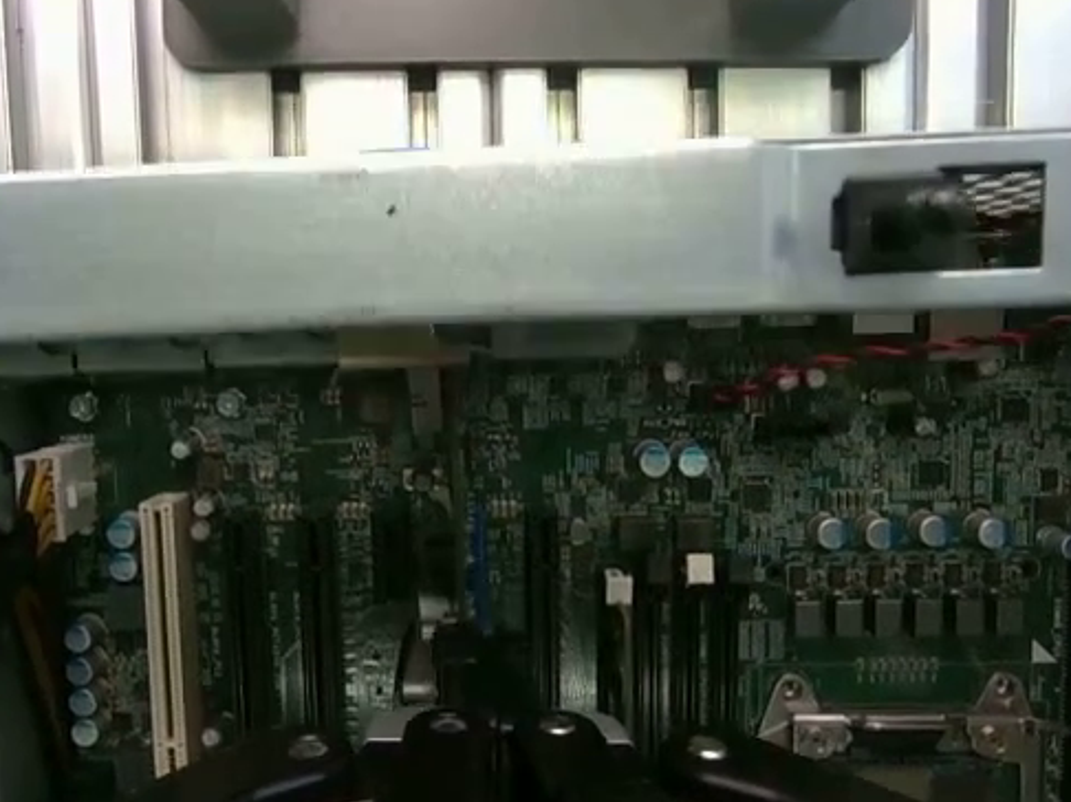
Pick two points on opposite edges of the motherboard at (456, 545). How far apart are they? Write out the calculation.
Physical span ≈ 26.2 cm
Edges: (95, 524), (1065, 581)
Apparent span = sqrt((1065 - 95)^2 + (581 - 524)^2) = 972 px
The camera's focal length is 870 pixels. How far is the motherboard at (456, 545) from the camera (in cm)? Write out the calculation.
Depth = focal length * physical span / apparent span = 870 * 26.2 / 972 = 23.5 cm
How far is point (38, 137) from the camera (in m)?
0.253
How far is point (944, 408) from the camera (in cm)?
22.6
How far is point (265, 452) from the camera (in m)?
0.238
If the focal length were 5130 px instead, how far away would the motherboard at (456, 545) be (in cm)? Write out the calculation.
Depth = focal length * physical span / apparent span = 5130 * 26.2 / 972 = 138.3 cm
